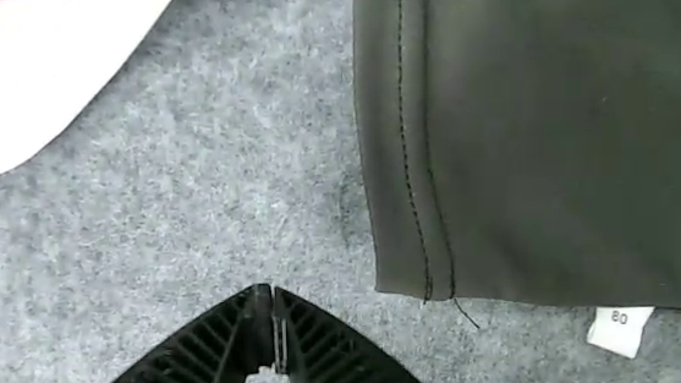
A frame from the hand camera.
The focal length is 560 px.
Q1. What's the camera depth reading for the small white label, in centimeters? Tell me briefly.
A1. Looks like 16.4 centimeters.

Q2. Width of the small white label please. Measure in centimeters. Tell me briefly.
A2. Looks like 1.5 centimeters.

